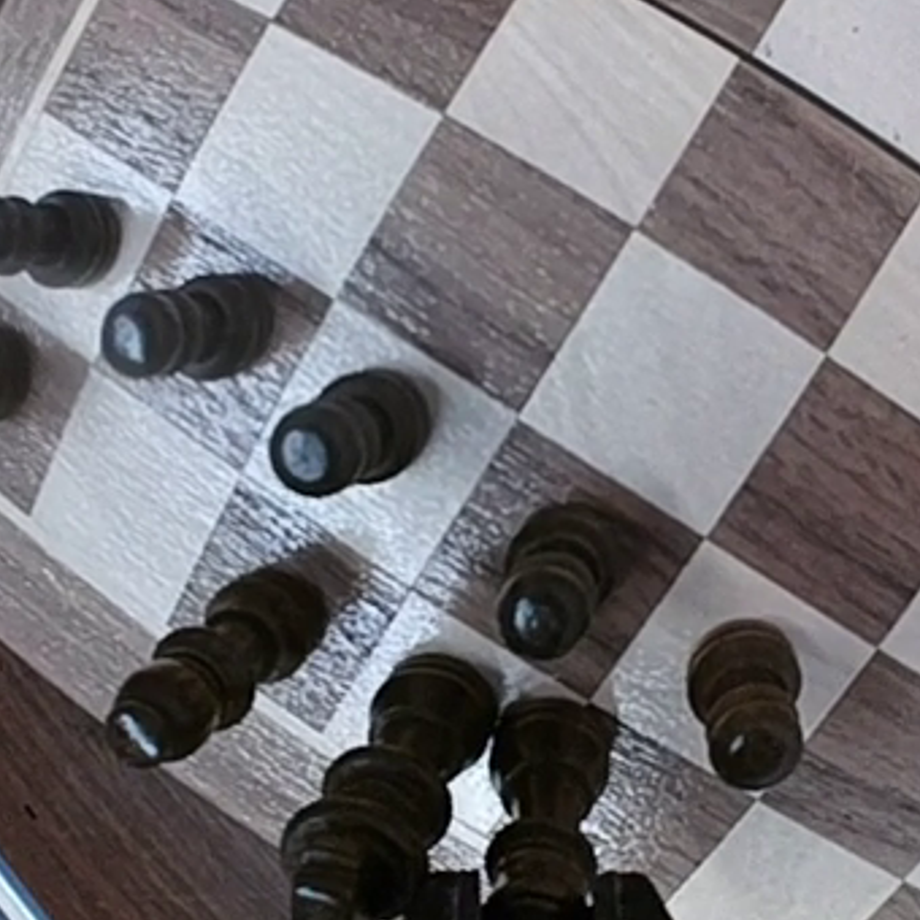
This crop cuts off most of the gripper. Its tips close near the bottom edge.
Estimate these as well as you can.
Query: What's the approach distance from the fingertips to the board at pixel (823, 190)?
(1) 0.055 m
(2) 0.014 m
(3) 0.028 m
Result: (1) 0.055 m
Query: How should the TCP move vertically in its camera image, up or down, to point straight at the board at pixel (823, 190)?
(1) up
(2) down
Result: (1) up
